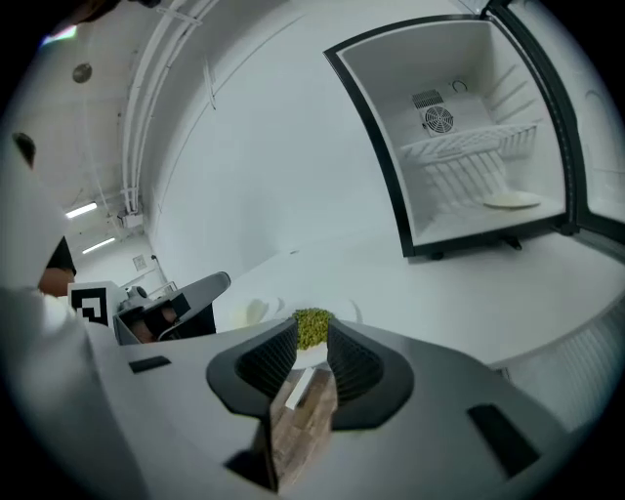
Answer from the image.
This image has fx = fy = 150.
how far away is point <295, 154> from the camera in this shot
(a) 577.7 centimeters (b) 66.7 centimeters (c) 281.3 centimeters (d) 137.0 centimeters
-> (b) 66.7 centimeters
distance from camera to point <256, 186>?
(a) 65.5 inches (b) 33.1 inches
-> (b) 33.1 inches
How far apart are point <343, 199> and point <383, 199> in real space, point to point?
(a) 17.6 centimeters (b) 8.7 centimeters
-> (a) 17.6 centimeters
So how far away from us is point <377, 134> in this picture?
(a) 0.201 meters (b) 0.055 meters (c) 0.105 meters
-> (a) 0.201 meters
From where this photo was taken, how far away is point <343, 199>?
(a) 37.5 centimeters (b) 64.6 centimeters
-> (b) 64.6 centimeters
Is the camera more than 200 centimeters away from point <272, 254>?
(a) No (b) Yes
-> (a) No
